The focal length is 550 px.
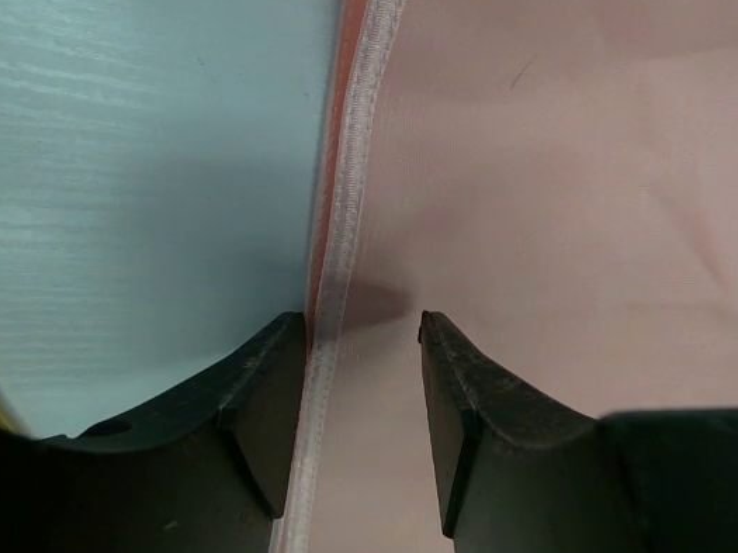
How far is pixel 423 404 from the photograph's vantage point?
0.179 metres

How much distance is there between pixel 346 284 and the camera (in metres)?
0.150

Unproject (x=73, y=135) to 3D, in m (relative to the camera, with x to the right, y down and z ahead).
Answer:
(-0.063, -0.030, 0.118)

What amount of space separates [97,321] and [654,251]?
16.4 cm

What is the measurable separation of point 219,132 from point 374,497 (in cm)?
13.3

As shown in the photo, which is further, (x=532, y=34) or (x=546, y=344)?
(x=546, y=344)

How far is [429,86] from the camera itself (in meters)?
0.132

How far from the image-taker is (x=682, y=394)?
0.210 m

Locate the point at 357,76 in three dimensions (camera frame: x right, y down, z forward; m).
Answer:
(-0.003, -0.046, 0.126)

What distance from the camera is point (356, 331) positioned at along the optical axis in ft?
0.521

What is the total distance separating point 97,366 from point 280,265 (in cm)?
5.3

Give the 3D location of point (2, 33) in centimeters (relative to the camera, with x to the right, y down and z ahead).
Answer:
(-7.1, -4.7, 10.7)

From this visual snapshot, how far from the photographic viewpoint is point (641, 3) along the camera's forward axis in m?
0.137

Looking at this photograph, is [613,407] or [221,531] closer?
[221,531]

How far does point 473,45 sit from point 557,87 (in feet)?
0.088

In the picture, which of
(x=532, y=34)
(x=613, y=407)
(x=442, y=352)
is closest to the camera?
(x=442, y=352)

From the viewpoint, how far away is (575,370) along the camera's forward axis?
0.623 feet

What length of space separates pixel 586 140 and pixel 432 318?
0.223ft

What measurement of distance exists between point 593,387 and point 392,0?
0.147m

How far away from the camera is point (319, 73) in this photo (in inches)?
4.87

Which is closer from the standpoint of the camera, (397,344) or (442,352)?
(442,352)

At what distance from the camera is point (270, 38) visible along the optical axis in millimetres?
118

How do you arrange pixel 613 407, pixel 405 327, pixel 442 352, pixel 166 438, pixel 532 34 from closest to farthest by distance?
pixel 166 438
pixel 442 352
pixel 532 34
pixel 405 327
pixel 613 407
